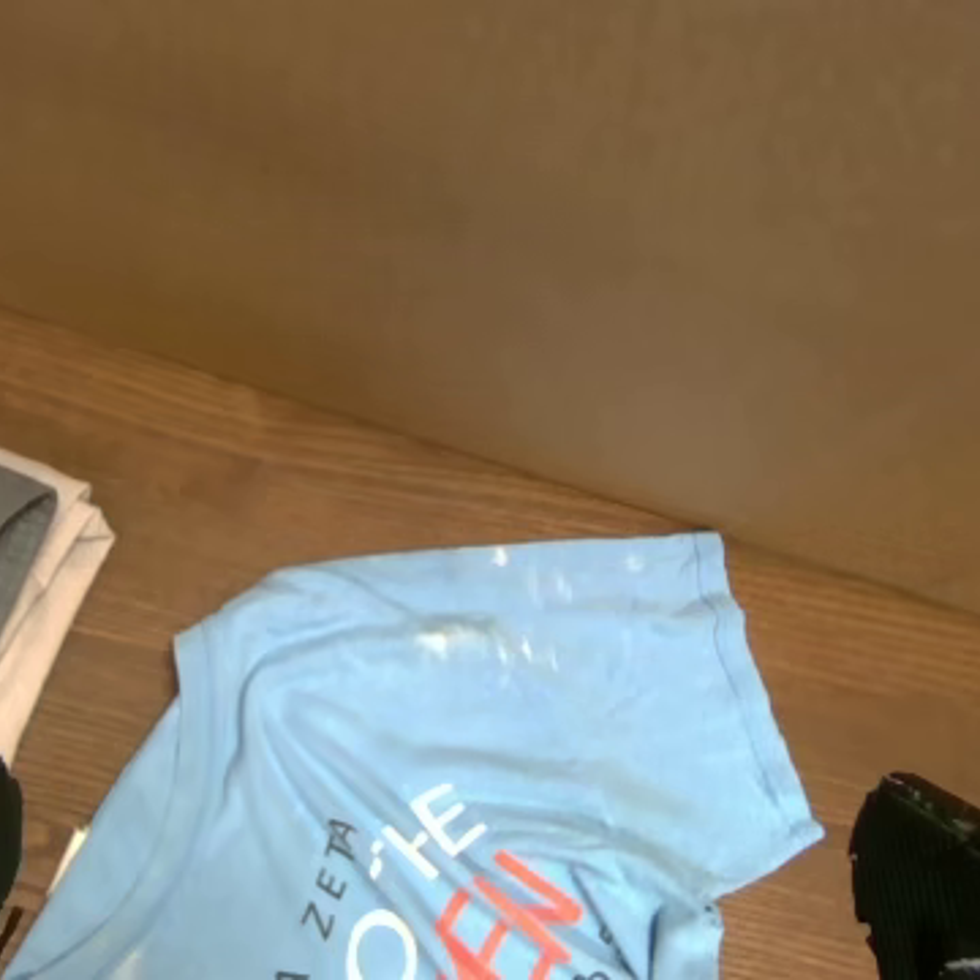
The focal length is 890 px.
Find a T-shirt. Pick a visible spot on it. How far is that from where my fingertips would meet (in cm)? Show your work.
Where the fingertips would meet: at (437, 805), depth ≈ 9.5 cm
T-shirt: at (461, 788), depth ≈ 44.3 cm
Forward = object depth − fingertip depth = 44.3 − 9.5 = 34.8 cm
Right of the fingertips ≈ 0.9 cm
Down from the fingertips ≈ 11.4 cm
Straight-line distance = √(forward² + right² + down²) = √(34.8² + 0.9² + 11.4²) = 36.6 cm
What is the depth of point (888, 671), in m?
0.55
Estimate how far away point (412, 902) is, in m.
0.41
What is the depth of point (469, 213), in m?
0.36
